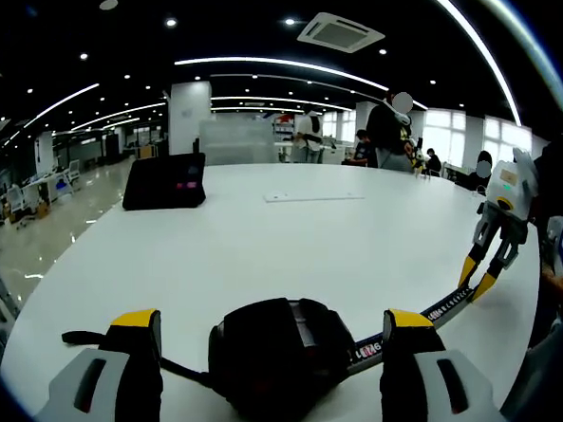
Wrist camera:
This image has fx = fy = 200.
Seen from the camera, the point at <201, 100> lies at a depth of 4.11 m.
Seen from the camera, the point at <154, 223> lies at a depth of 0.36 m.
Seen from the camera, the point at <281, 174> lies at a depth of 0.83 m.
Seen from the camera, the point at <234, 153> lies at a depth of 1.12 m.
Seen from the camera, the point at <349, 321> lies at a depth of 0.18 m.
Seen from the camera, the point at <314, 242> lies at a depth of 0.33 m.
